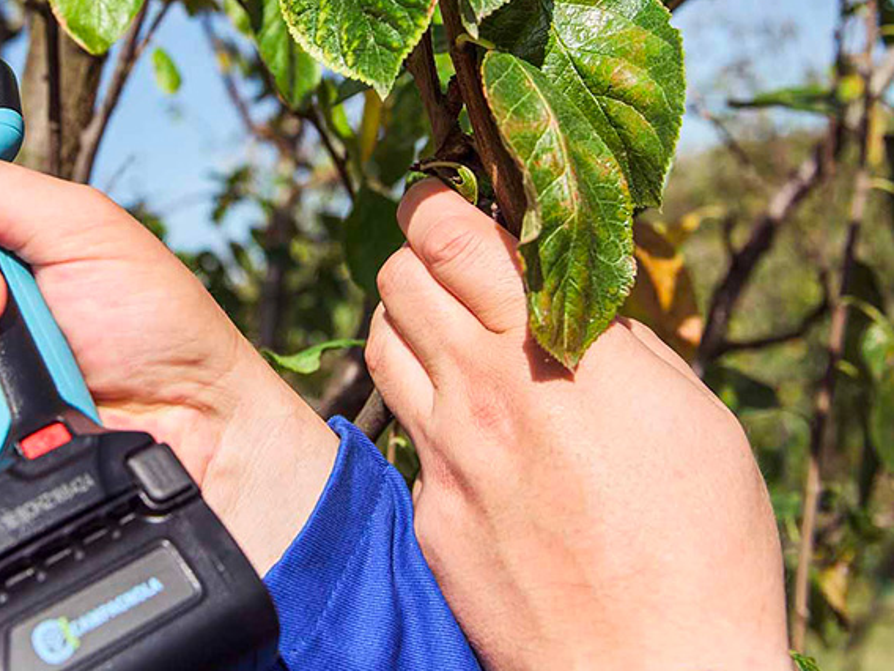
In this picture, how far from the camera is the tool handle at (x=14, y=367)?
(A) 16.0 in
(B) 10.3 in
A
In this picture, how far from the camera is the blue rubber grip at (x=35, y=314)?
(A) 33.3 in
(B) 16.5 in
B
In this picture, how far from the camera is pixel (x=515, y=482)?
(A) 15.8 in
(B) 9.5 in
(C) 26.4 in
A
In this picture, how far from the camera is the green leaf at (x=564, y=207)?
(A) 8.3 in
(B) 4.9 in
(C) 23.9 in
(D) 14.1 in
D
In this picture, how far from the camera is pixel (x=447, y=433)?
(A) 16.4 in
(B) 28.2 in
A
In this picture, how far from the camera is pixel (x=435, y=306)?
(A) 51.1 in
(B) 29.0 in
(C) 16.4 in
C
